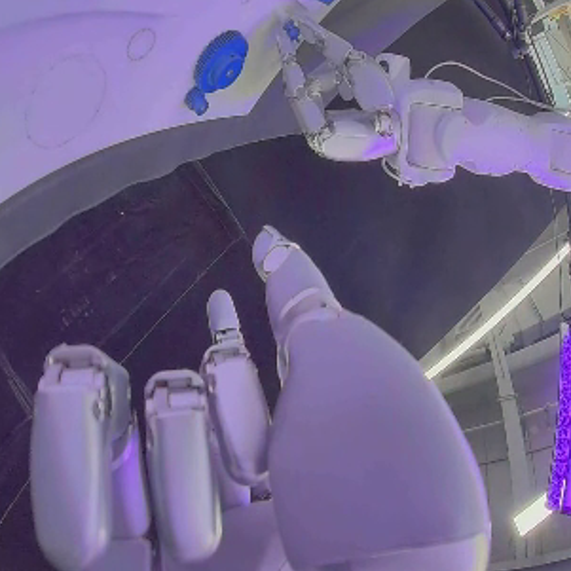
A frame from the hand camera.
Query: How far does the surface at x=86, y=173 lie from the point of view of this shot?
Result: The surface at x=86, y=173 sits about 202 millimetres away.
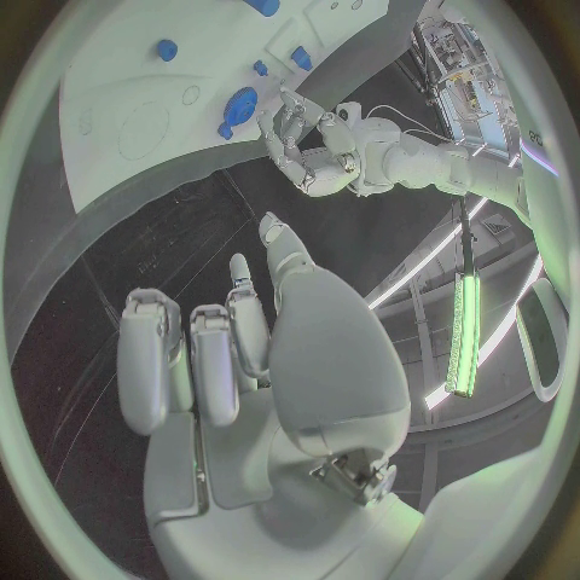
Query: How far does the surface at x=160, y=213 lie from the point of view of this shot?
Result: The surface at x=160, y=213 sits about 605 millimetres away.
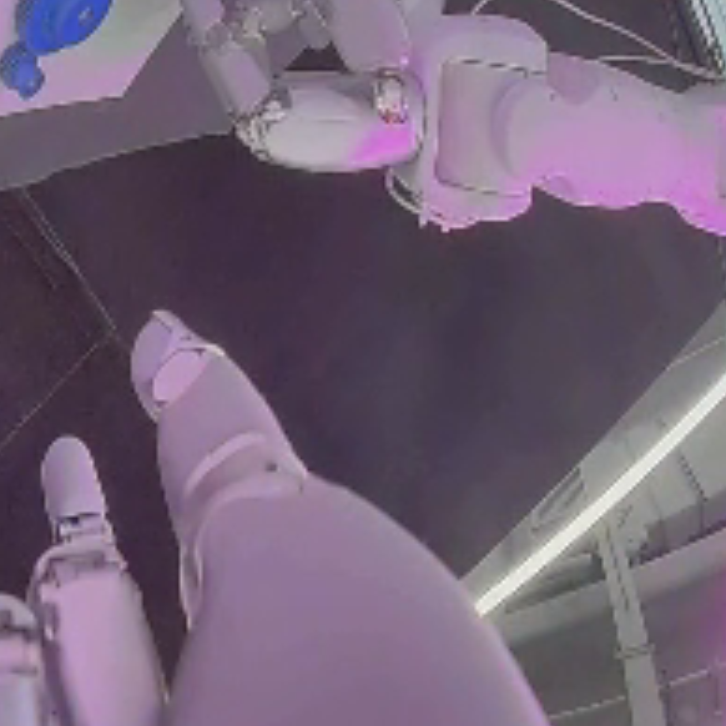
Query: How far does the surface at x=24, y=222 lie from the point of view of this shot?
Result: The surface at x=24, y=222 sits about 871 millimetres away.
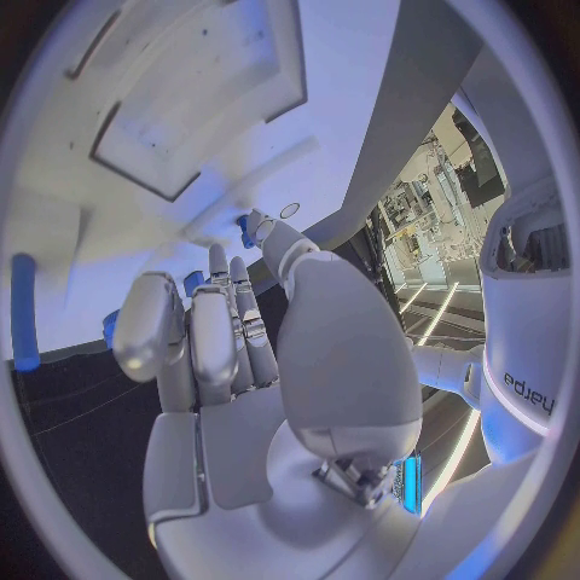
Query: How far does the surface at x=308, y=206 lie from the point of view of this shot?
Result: The surface at x=308, y=206 sits about 179 millimetres away.
